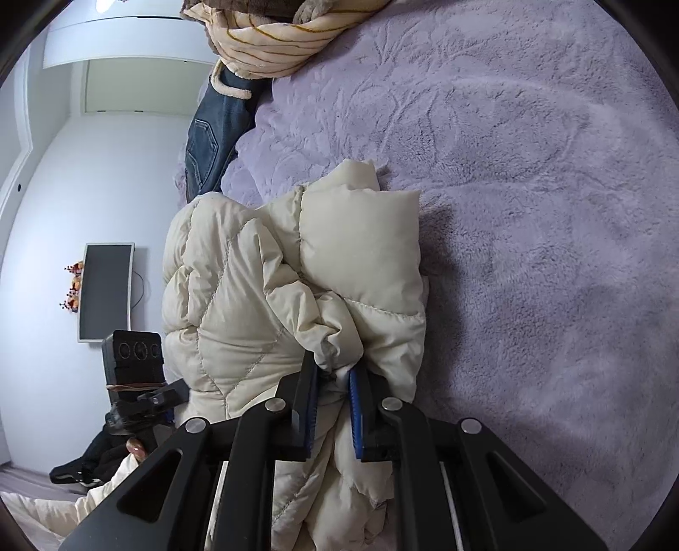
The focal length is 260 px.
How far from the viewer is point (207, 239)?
0.12 meters

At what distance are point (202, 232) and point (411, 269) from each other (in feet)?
0.33

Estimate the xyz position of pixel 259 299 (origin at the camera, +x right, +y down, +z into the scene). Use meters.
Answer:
(-0.032, 0.005, 0.110)

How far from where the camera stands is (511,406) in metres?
0.09

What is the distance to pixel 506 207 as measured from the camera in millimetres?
90

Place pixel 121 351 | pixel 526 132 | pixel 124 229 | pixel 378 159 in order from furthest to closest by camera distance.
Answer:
pixel 124 229, pixel 121 351, pixel 378 159, pixel 526 132

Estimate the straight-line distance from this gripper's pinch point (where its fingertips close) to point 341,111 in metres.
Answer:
0.17

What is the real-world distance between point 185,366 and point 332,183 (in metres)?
0.13

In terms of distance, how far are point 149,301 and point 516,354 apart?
1.89 metres

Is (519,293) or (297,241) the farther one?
(297,241)

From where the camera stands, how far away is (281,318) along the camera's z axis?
104 millimetres

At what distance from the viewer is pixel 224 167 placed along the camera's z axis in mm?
374

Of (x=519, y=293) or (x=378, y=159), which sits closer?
(x=519, y=293)

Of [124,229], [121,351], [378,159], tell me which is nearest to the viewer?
[378,159]

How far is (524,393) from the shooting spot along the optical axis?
0.08 m

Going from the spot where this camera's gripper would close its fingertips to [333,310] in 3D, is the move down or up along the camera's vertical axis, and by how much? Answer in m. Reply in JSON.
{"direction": "up", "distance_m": 0.028}

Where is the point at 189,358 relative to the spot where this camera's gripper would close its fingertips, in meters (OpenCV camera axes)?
(-0.084, 0.004, 0.000)

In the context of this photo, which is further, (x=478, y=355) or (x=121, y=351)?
(x=121, y=351)

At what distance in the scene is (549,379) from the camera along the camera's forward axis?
0.244 ft

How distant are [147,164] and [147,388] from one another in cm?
225.0

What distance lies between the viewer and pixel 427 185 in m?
0.12

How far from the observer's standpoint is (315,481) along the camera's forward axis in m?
0.09

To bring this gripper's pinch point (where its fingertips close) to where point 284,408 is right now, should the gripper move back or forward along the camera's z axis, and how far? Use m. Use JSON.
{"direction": "back", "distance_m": 0.053}

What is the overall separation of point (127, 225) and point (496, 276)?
2.12 m

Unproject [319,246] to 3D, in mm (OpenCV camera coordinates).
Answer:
(-6, -18, 113)

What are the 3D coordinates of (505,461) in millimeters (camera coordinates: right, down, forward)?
(47, 47, 48)

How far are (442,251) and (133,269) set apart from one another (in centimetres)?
193.6
